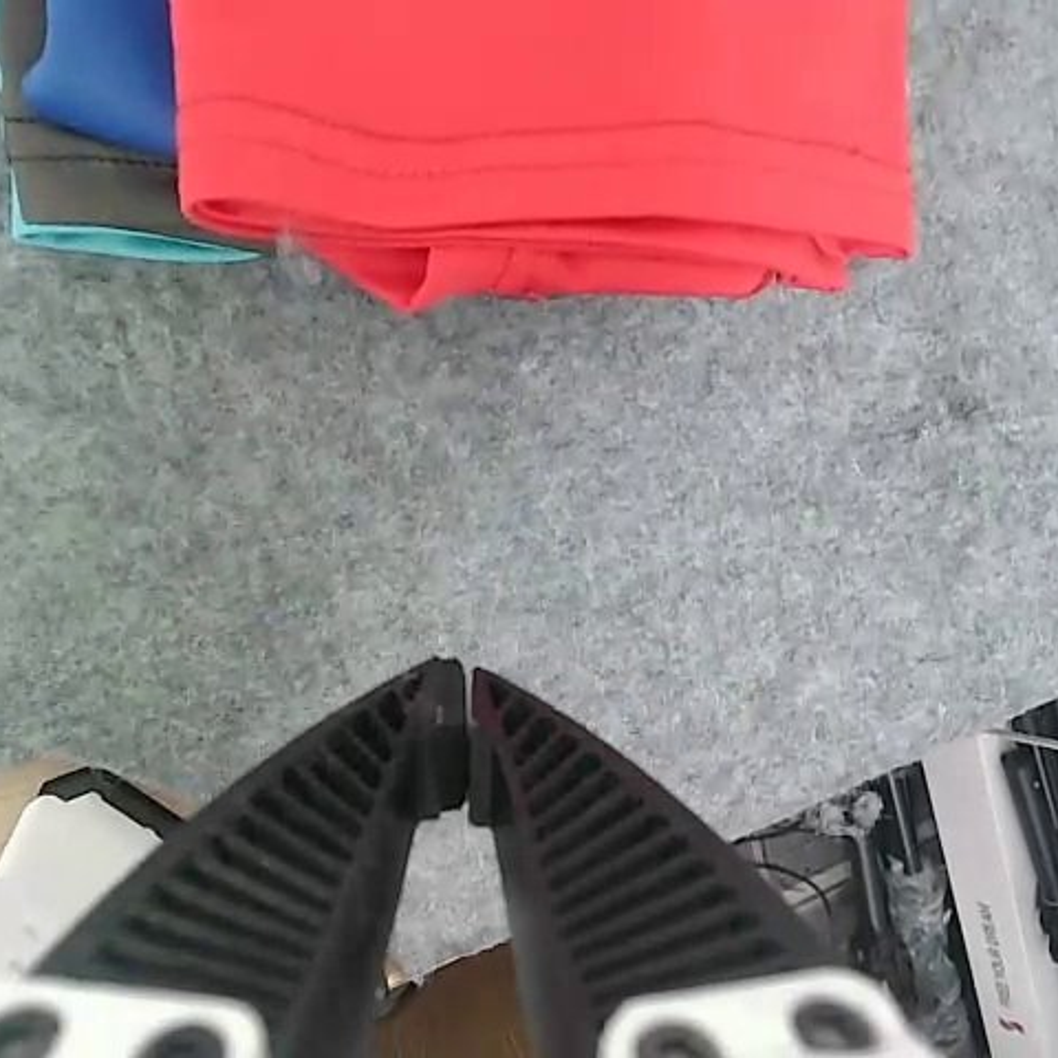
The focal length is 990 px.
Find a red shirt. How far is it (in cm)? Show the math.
Position in the image: (536, 133)
Edge pixels: (179, 155), (909, 155)
Size in pixels = 909 - 179 = 730 px
Physical size: about 13.4 cm
Distance = focal length * physical size / size in pixels = 990 * 13.4 / 730 = 18.2 cm
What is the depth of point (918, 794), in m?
1.115
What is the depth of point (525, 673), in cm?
27.0
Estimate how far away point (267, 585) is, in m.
0.247
